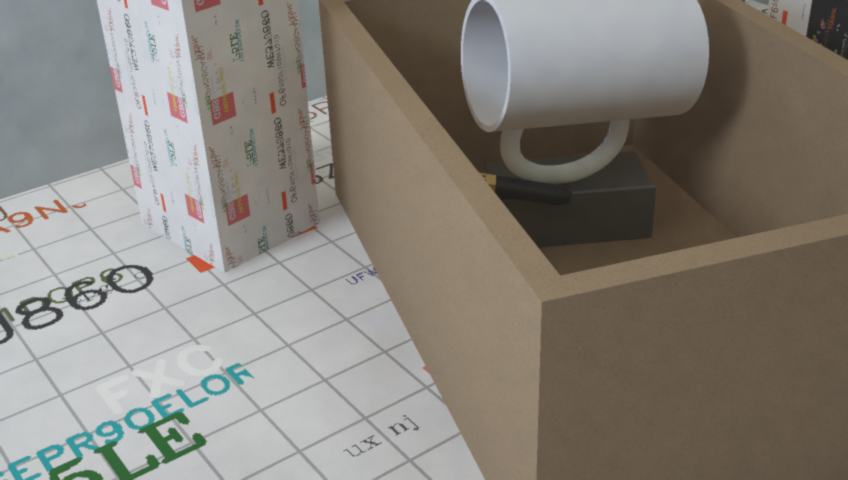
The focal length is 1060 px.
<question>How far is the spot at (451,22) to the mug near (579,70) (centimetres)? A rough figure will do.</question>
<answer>Straight line: 12 cm.</answer>
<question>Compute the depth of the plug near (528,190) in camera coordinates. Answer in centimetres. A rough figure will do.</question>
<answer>Roughly 54 cm.</answer>
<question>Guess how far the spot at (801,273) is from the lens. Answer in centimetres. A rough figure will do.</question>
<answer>I'd estimate 35 cm.</answer>
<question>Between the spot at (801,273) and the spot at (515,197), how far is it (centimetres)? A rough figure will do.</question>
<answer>Somewhere around 21 cm.</answer>
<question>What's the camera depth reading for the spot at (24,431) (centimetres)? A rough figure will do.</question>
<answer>It's roughly 46 cm from the lens.</answer>
